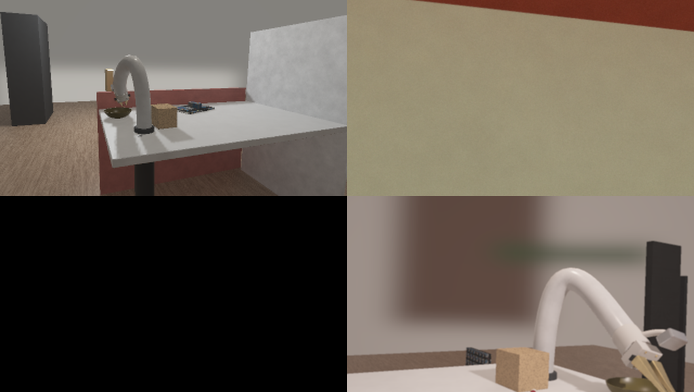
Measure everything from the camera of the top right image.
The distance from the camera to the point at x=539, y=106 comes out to 18.6 centimeters.
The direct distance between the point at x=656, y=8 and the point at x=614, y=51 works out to 8.2 centimeters.
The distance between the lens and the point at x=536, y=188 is 16.9 centimeters.
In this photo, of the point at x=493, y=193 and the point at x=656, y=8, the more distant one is the point at x=656, y=8.
